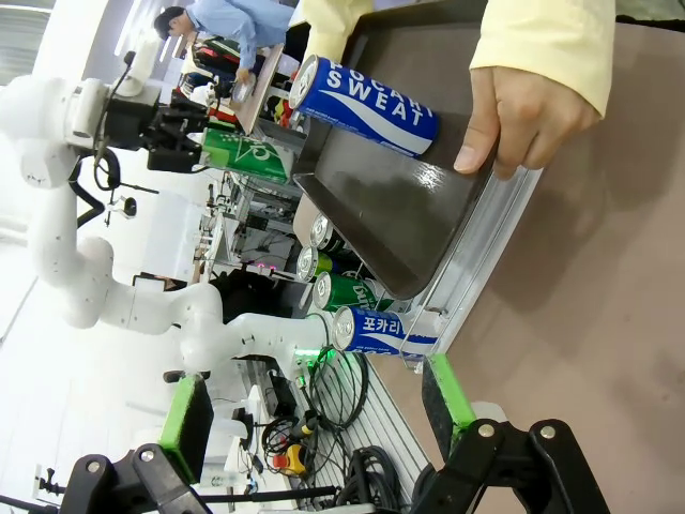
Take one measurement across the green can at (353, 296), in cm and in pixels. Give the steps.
True size ≈ 10.9 cm
Edge pixels: (313, 289), (391, 303)
Apparent size = √((391 - 313)² + (303 - 289)²) = 79 px
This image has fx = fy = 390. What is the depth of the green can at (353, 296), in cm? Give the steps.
Depth = focal length · true size / apparent size = 390 · 10.9 / 79 = 53.8 cm
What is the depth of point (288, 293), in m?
3.435
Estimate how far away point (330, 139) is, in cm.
58.4
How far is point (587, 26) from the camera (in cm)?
18.3
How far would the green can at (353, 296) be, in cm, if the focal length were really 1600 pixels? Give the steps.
Depth = focal length · true size / apparent size = 1600 · 10.9 / 79 = 220.8 cm
